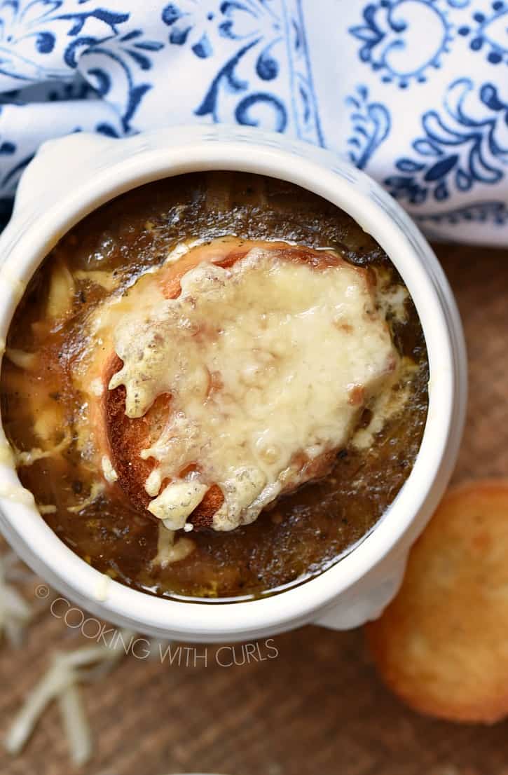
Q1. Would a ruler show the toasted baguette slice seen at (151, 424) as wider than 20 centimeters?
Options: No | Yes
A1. No

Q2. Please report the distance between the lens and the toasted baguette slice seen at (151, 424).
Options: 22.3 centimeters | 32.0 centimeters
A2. 32.0 centimeters

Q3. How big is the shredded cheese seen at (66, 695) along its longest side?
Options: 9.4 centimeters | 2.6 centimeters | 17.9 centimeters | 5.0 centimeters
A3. 5.0 centimeters

